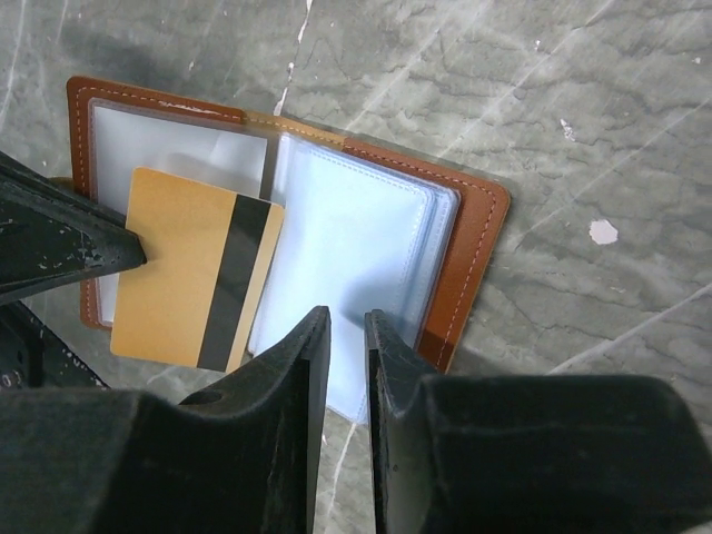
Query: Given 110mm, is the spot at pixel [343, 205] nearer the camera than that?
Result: No.
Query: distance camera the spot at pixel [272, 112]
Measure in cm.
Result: 16.5
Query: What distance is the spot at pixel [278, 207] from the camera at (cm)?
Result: 15.9
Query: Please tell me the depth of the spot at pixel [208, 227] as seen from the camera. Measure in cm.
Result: 16.1
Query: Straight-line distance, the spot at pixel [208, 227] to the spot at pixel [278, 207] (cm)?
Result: 2.7
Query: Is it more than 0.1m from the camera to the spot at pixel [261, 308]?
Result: Yes.
